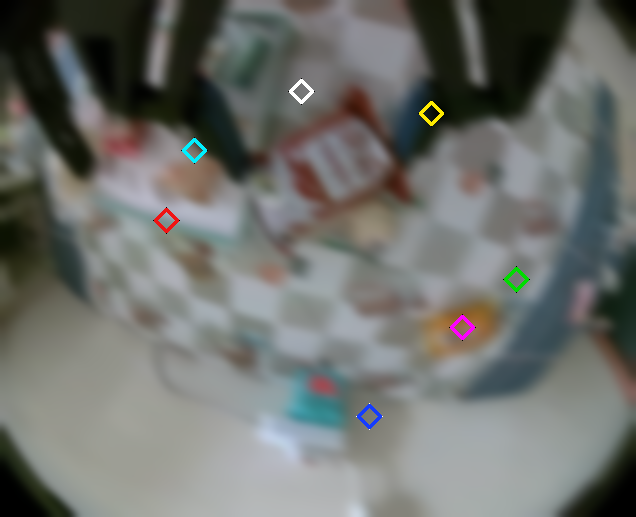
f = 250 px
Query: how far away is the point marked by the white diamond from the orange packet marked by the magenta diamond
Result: 32 centimeters.
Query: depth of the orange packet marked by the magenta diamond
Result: 25 centimeters.
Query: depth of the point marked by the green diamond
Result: 26 centimeters.
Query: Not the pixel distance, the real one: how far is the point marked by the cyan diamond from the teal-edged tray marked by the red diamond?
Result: 10 centimeters.
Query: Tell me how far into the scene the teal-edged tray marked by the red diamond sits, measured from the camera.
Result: 24 centimeters.
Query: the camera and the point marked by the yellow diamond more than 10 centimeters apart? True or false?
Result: False.
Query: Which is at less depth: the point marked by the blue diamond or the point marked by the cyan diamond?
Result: The point marked by the cyan diamond.
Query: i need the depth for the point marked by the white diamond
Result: 20 centimeters.
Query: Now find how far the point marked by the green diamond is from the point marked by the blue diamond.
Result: 33 centimeters.
